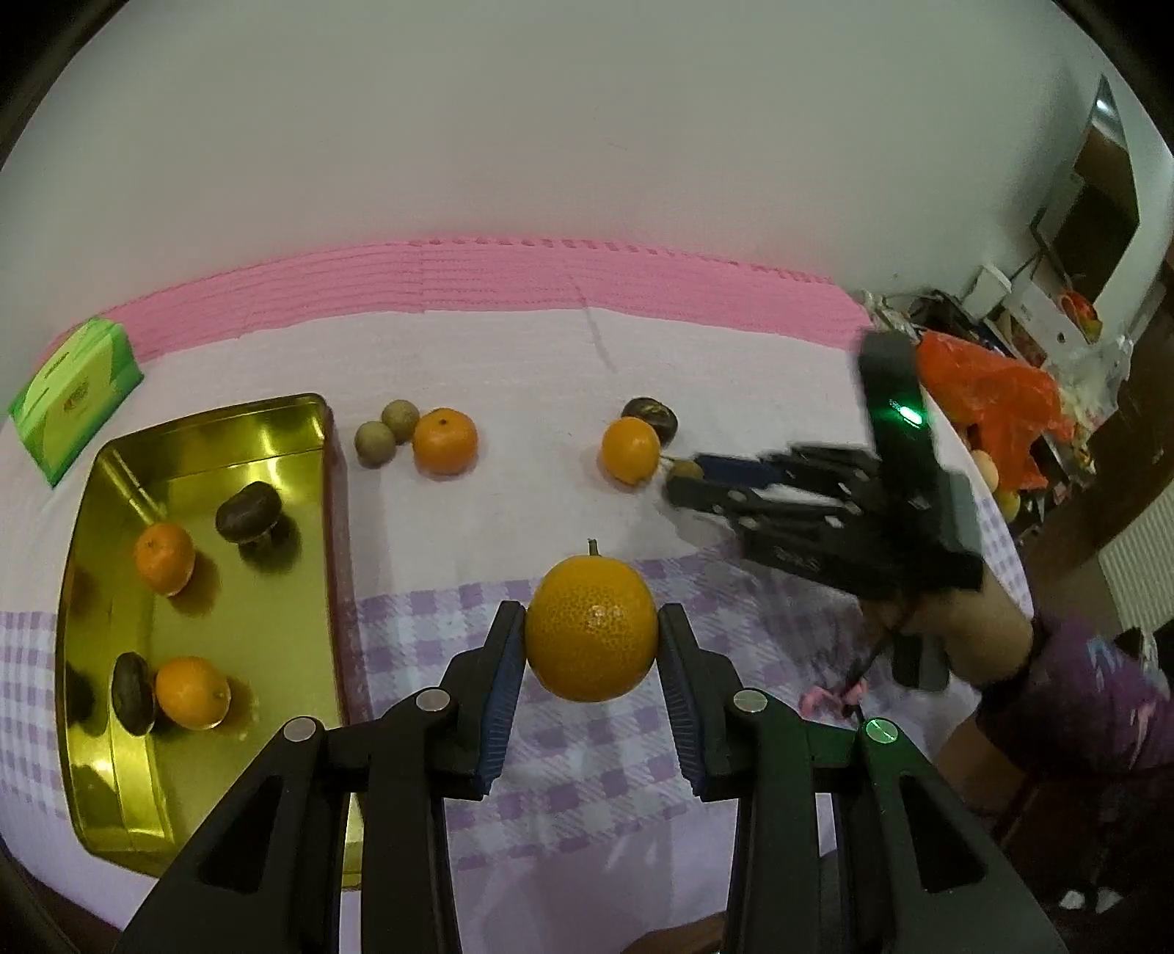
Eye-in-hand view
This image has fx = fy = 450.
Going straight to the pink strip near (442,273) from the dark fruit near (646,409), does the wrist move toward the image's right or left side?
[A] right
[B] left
B
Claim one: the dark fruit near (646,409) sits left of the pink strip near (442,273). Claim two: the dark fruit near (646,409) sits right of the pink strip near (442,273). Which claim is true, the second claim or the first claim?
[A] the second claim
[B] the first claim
A
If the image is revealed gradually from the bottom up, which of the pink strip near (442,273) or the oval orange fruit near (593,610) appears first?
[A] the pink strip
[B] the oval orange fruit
B
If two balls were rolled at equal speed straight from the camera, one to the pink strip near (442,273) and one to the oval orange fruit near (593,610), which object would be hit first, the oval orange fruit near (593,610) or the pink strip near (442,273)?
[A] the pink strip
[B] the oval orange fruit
B
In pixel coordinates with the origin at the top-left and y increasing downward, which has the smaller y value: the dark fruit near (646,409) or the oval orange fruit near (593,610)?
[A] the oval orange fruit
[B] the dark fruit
B
